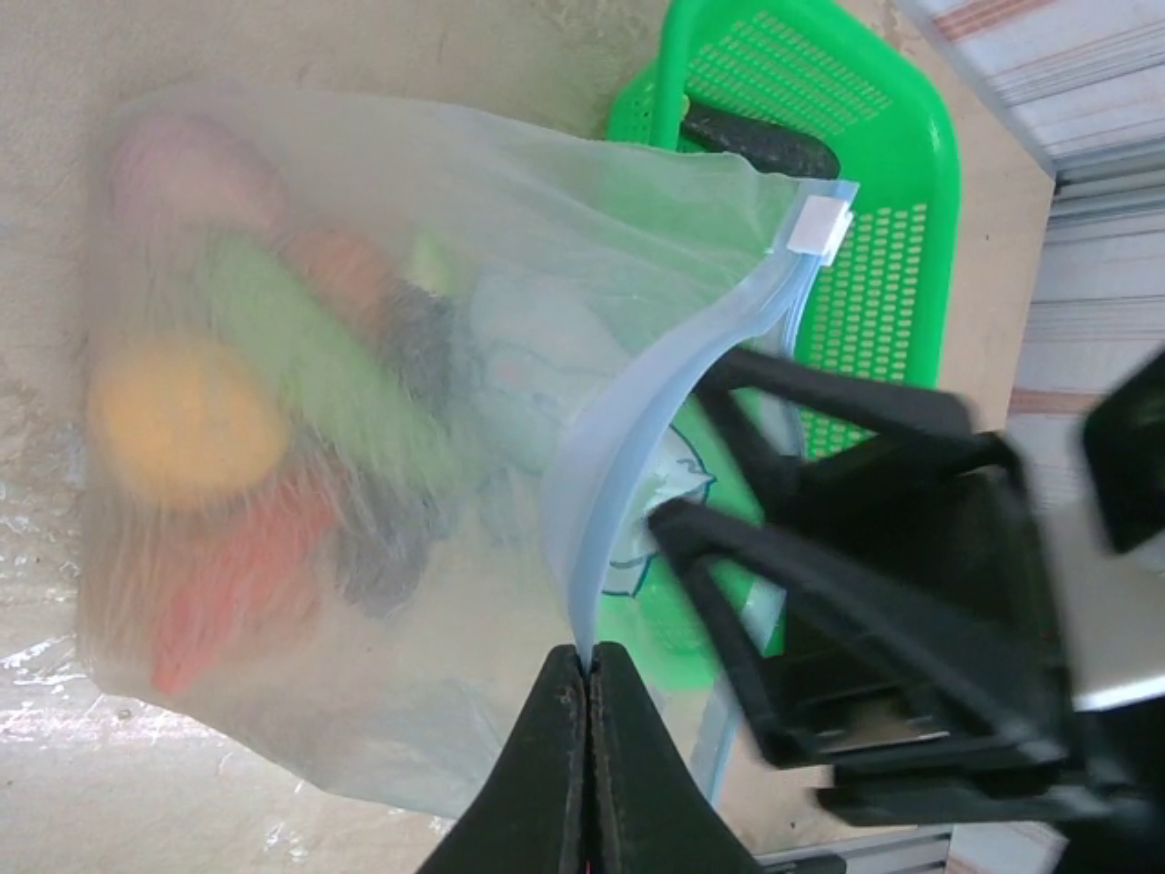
Tell me if the yellow-orange fruit at pixel (182, 421) would slide into a 10 cm opening without touching the sides. (Y/N)
Y
Need the farther of the orange carrot at pixel (237, 583) and the white slider at pixel (823, 224) from the camera.
the orange carrot
What's the straight distance from the yellow-orange fruit at pixel (182, 421) over to the green pod at pixel (301, 355)?
around 5.7 cm
